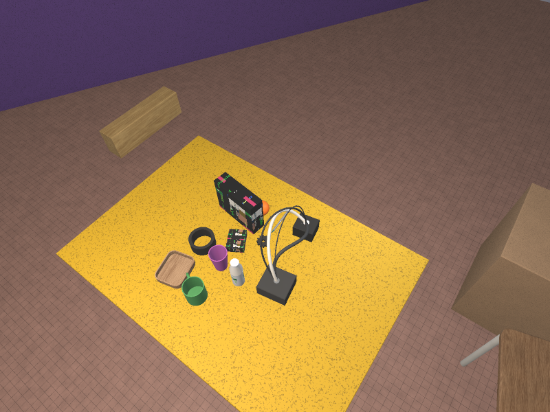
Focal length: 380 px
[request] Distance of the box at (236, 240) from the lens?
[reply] around 4.7 feet
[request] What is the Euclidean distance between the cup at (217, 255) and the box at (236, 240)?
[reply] around 0.3 feet
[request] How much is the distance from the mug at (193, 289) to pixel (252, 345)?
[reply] around 1.0 feet
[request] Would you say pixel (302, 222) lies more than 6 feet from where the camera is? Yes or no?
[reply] no
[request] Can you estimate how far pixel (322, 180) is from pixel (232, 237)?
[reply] around 4.1 feet
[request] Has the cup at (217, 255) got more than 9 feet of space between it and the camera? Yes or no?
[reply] no
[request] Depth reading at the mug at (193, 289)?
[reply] around 4.4 feet
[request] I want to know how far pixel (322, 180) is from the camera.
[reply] around 8.4 feet
